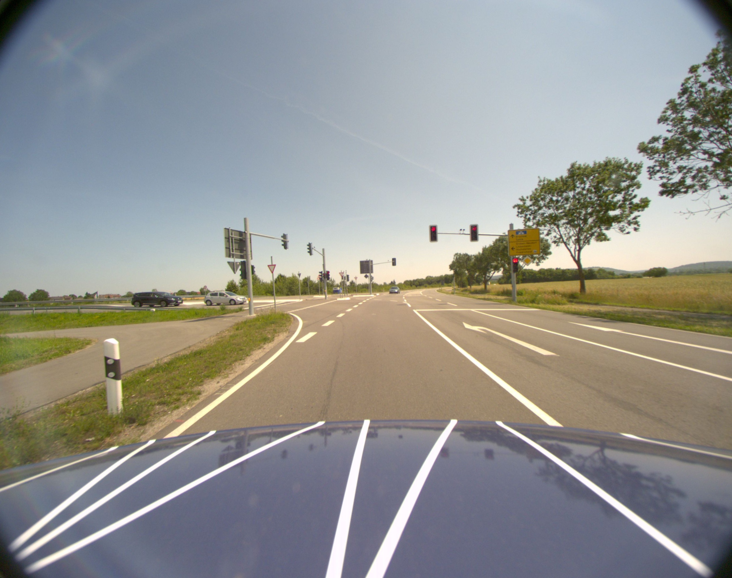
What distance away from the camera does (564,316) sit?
12753 mm

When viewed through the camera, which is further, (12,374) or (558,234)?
(558,234)

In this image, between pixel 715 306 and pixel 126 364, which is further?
pixel 715 306

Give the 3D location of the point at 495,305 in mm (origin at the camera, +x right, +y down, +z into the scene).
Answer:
(9566, 1030, 19267)

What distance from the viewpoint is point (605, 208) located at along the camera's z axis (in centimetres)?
2301

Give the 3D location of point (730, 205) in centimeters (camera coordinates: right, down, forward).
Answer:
(1822, -431, 1291)

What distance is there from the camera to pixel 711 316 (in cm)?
1292

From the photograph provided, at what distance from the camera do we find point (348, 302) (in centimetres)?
2471

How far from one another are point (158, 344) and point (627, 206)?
3318cm

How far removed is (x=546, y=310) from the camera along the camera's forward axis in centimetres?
1509

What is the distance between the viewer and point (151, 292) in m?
27.3

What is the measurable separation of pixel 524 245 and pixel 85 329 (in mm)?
30230

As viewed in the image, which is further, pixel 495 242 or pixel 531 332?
pixel 495 242

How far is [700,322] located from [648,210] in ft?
43.5

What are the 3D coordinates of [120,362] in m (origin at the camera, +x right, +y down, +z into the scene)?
(-6.93, 1.98, 7.20)

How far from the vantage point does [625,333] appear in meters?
8.22

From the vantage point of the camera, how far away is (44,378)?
19.8 feet

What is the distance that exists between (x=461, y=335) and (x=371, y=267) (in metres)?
36.7

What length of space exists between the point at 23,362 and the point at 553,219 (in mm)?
32503

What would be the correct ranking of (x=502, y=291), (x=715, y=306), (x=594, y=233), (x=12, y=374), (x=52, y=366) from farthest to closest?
(x=502, y=291), (x=594, y=233), (x=715, y=306), (x=52, y=366), (x=12, y=374)

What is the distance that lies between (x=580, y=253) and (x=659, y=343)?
21875mm

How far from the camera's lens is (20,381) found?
5.97m

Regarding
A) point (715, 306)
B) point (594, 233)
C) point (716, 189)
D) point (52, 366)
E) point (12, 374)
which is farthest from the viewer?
point (594, 233)
